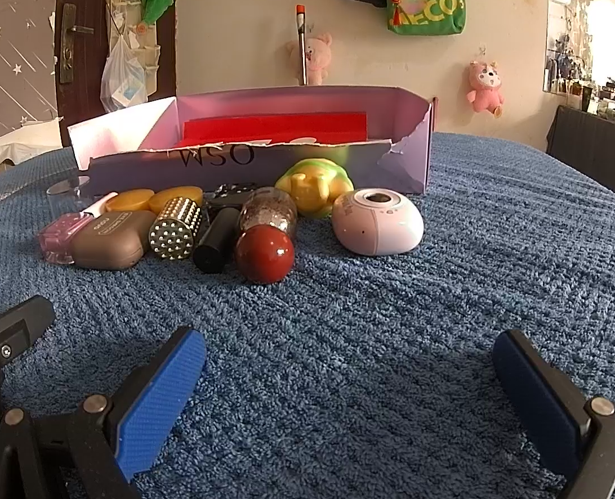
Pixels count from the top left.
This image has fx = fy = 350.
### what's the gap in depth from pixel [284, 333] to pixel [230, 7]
Close to 1.12 m.

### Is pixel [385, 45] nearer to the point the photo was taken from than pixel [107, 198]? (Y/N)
N

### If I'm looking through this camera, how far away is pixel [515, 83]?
Roughly 1.21 m from the viewpoint.

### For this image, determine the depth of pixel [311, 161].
Roughly 0.21 m.

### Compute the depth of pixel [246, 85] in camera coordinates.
The depth is 1.42 m.

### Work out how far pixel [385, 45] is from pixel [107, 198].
Close to 1.39 m.

